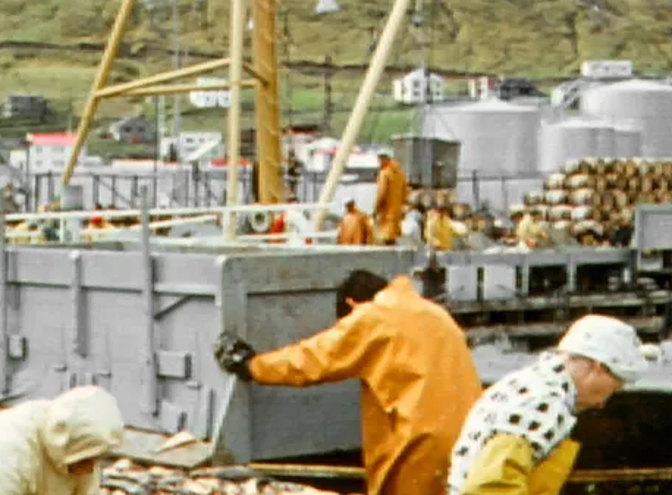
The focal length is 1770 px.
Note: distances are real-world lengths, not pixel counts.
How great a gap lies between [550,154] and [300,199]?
19.5m

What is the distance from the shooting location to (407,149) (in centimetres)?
4731

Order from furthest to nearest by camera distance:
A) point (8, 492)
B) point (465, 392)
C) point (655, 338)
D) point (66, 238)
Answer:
point (655, 338)
point (66, 238)
point (465, 392)
point (8, 492)

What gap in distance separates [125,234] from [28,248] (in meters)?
3.17

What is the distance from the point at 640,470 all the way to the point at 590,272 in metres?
14.2

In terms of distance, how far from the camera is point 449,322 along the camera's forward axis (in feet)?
35.0

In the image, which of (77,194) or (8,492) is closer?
(8,492)

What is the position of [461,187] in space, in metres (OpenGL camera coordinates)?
(4.72, 2.28, -67.27)

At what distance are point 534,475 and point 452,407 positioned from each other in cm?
473

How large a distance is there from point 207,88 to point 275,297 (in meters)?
5.14

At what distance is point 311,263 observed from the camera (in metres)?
12.4

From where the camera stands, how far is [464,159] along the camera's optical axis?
72.8 m

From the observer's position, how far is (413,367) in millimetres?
10305

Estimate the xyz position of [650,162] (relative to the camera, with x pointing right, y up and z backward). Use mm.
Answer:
(7735, 2099, -44165)

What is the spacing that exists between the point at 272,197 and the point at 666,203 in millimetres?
24689

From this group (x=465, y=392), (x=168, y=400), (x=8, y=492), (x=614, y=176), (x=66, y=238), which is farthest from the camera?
(x=614, y=176)

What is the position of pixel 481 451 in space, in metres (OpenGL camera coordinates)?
(0.45, -0.64, -5.56)

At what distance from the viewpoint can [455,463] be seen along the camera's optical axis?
5.75 m

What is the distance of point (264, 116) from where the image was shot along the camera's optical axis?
59.9 feet

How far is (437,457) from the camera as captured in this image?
10372 mm

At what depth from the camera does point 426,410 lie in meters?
10.3

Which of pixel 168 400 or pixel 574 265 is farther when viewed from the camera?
pixel 574 265
